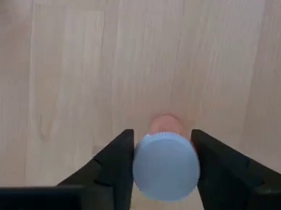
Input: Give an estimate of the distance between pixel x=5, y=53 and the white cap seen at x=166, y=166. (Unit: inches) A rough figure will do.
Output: It's about 5 inches.
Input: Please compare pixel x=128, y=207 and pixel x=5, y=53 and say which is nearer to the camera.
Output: Pixel x=128, y=207, I think.
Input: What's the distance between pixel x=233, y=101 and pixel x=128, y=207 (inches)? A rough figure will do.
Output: ~4 inches
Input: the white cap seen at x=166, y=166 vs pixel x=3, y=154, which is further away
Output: Pixel x=3, y=154 sits farther back.
